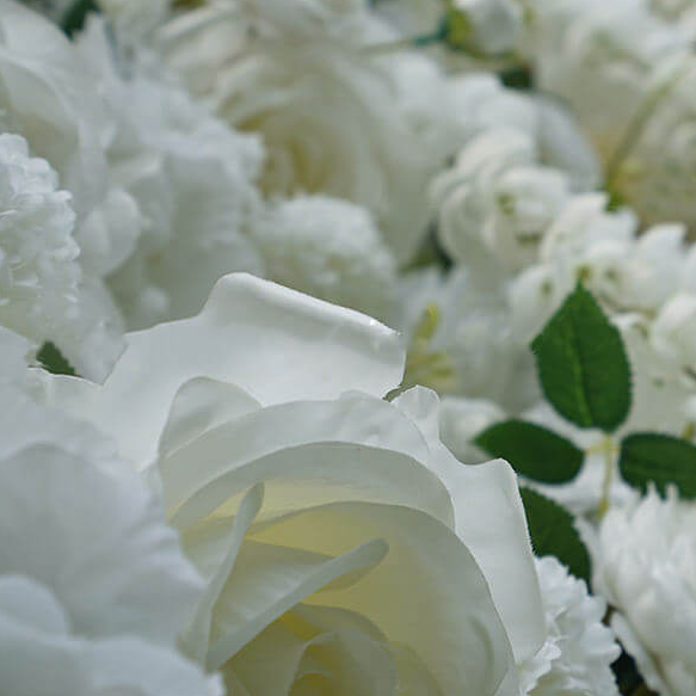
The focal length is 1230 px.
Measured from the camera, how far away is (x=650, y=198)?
0.75 metres

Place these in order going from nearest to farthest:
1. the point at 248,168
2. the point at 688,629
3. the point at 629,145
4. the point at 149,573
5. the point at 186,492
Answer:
the point at 149,573 → the point at 186,492 → the point at 688,629 → the point at 248,168 → the point at 629,145

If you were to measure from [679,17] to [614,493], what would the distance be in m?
0.56

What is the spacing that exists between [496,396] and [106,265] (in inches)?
9.6

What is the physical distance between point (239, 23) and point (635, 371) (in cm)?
25

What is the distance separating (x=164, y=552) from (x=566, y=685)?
0.17m

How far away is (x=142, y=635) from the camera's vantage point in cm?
20

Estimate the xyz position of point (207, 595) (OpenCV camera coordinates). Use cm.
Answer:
(-3, 5, 23)

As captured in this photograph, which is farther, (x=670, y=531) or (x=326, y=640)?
(x=670, y=531)

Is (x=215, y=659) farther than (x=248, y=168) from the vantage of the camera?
No

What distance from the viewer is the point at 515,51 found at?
0.77m

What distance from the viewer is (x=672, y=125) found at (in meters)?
0.77

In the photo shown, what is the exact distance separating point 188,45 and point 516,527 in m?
0.38

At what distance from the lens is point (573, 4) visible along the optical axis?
81 cm

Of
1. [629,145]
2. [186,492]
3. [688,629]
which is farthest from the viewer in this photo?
[629,145]

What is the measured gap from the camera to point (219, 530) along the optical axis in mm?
250

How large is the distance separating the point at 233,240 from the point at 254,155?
0.16 ft

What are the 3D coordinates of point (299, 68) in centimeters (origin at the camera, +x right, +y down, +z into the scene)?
(-2, -13, 58)

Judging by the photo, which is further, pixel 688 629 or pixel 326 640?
pixel 688 629

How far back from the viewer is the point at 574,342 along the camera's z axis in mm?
447

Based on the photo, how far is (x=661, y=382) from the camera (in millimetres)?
503

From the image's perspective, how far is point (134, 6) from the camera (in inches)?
22.2

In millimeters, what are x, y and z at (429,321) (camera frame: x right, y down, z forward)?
(33, -11, 510)
